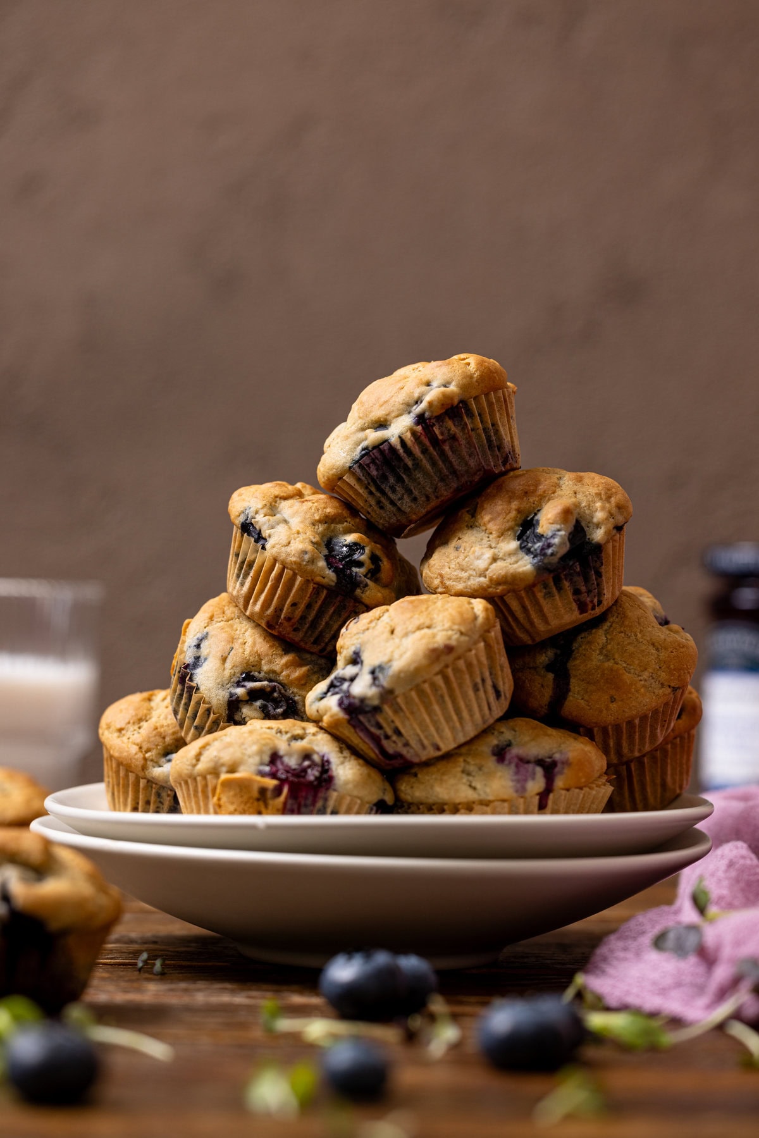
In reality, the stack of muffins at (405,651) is 19.6 centimetres wide.
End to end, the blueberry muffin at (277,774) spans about 7.0 centimetres.
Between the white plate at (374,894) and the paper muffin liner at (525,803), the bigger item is the white plate.
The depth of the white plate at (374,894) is 53.6 centimetres.
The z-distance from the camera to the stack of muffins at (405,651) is 57.3 centimetres.
